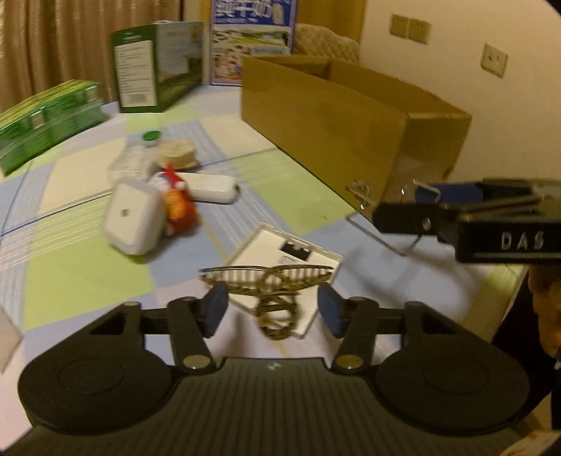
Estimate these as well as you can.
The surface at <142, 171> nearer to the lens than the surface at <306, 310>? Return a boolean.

false

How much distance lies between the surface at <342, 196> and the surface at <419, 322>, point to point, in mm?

My estimate is 250 mm.

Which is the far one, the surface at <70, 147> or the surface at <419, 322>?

the surface at <70, 147>

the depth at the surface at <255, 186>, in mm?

I'd say 322 mm.

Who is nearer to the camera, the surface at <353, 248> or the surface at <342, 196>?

Pretty sure it's the surface at <353, 248>.

